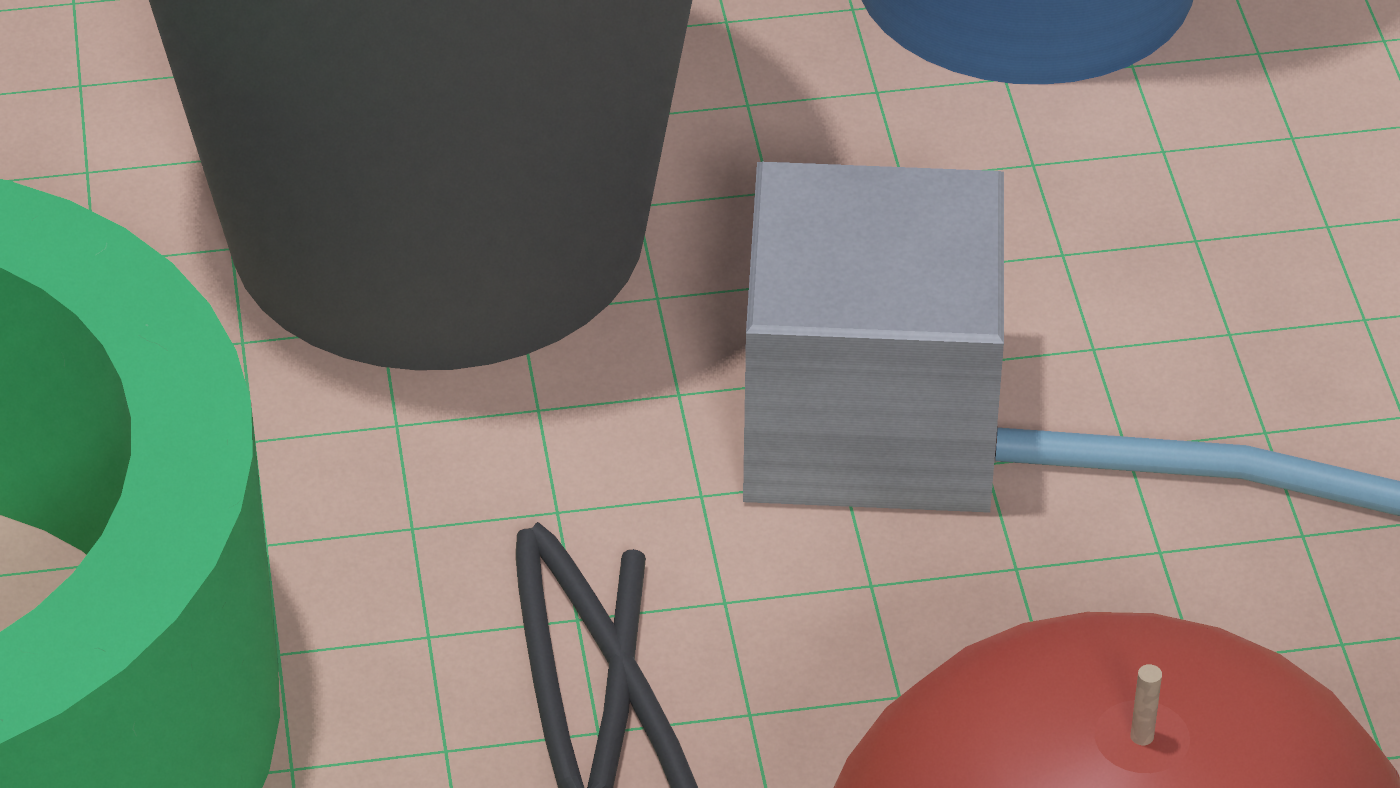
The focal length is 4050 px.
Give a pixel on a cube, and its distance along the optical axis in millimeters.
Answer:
[874, 336], 522 millimeters

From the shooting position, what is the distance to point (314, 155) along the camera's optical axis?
530 millimetres

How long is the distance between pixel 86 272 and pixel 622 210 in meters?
0.083

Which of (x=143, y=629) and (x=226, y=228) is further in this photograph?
(x=226, y=228)

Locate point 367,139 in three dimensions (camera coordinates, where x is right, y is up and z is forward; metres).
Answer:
(-0.043, 0.033, 0.524)

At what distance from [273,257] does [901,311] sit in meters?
0.090

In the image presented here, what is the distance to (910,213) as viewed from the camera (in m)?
0.538

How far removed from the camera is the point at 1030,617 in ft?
1.744

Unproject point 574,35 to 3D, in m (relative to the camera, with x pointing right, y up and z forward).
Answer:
(-0.016, 0.046, 0.517)

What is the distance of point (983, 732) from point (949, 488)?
4.24 inches

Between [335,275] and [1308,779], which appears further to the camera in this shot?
[335,275]

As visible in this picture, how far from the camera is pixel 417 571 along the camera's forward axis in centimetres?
53.7

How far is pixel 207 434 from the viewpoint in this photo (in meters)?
0.487

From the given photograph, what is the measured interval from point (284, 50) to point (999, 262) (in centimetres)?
9.7

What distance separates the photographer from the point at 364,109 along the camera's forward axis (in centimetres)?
51.9

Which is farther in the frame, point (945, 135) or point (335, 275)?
point (945, 135)

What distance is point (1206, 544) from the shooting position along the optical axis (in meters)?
0.541

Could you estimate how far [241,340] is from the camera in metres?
0.568
